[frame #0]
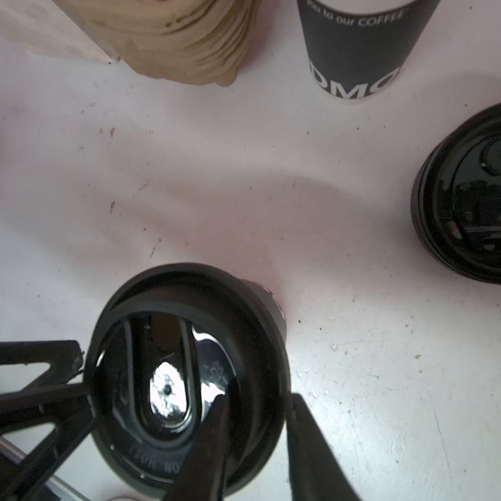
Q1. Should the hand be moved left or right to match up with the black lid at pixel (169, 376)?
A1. left

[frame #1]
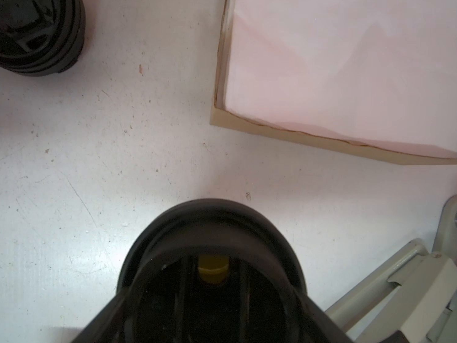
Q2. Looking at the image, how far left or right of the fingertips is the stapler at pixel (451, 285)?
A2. 21.5 centimetres to the right

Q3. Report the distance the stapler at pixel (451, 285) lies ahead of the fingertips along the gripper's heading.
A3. approx. 6.6 centimetres

